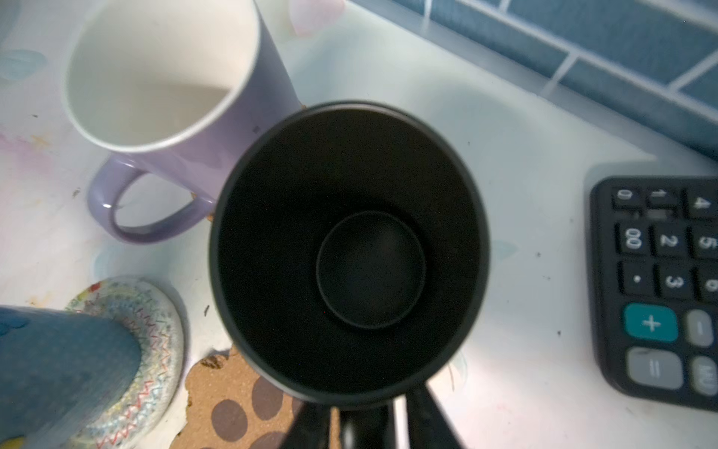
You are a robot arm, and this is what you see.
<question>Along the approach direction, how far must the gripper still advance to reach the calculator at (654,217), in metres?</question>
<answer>0.07 metres ahead.</answer>
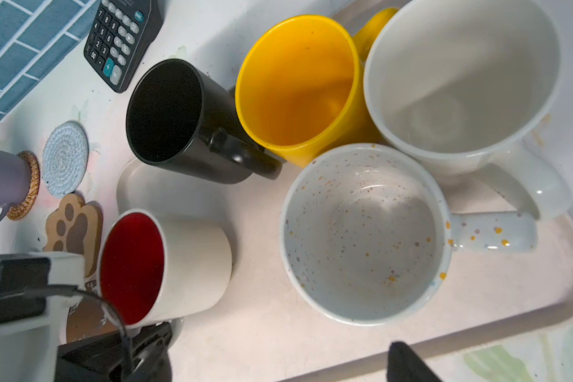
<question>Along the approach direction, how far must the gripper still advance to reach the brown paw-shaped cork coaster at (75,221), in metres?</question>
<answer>0.30 metres ahead.</answer>
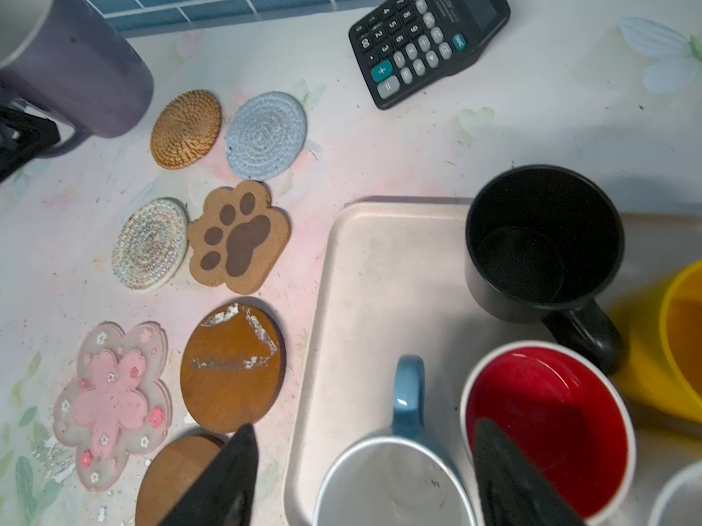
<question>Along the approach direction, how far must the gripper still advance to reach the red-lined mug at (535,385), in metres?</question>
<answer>0.12 metres ahead.</answer>
